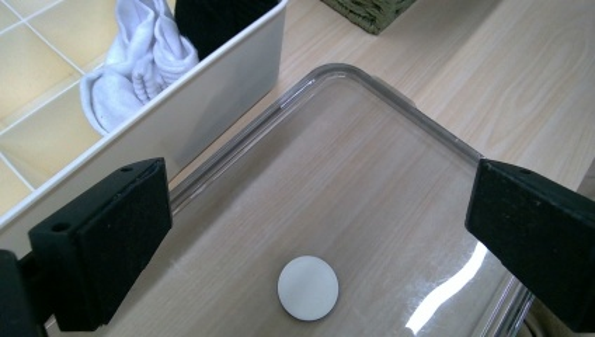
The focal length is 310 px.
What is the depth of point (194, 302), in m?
0.17
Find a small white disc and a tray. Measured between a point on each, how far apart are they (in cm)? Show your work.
Small white disc: pixel (309, 282), depth ≈ 17.8 cm
Tray: pixel (337, 184), depth ≈ 20.8 cm
Gap across the image ≈ 5.9 cm
Depth gap = 20.8 - 17.8 = 3.0 cm
Straight-line distance = √(gap across the image² + depth gap²) = √(5.9² + 3.0²) = 6.6 cm
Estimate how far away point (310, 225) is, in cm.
19.6
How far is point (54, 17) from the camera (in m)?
0.20
